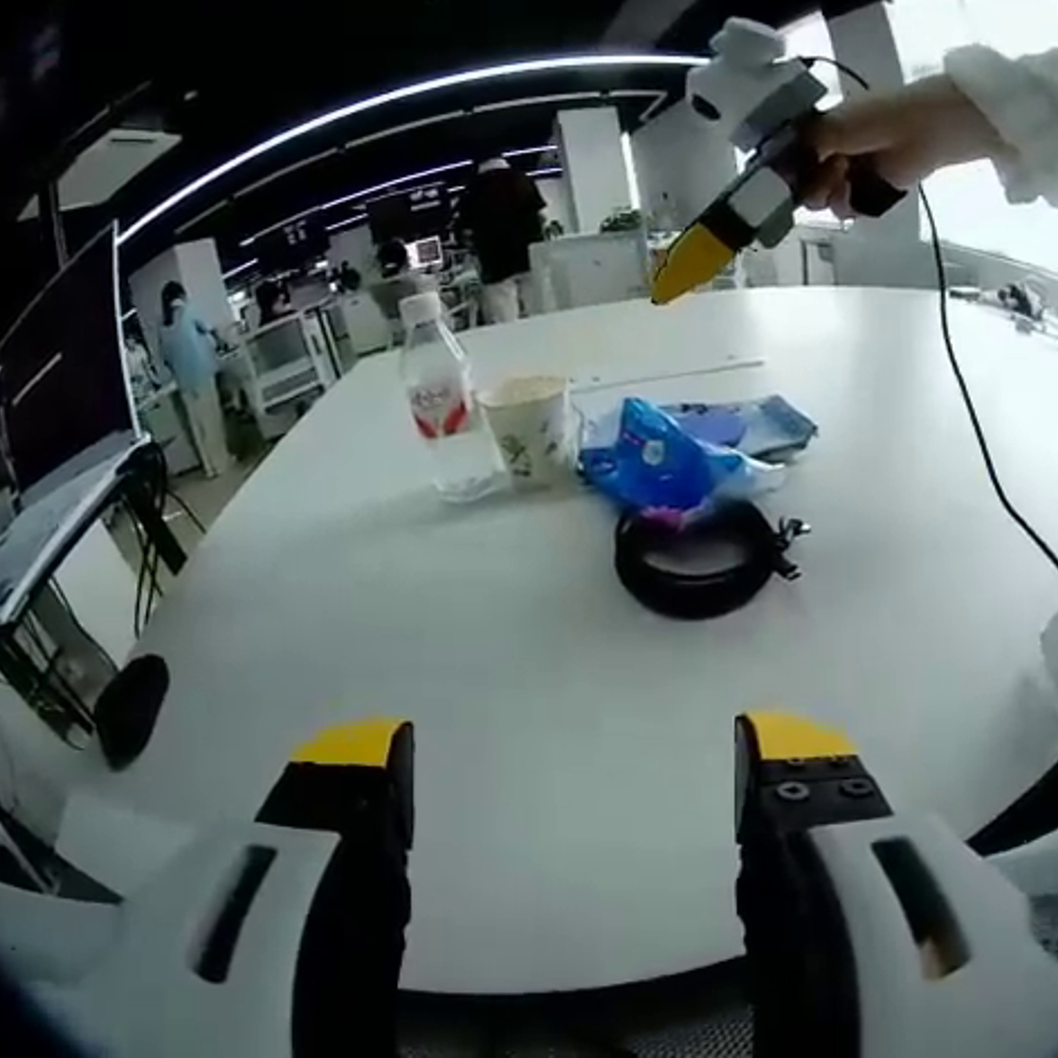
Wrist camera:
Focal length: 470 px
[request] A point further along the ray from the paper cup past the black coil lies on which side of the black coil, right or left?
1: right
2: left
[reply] 1
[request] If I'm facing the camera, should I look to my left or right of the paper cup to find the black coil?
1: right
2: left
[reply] 2
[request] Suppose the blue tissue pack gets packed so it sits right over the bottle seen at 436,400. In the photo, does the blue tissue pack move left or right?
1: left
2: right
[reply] 1
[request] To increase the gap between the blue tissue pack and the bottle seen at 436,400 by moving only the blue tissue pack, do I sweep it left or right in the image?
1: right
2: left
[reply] 1
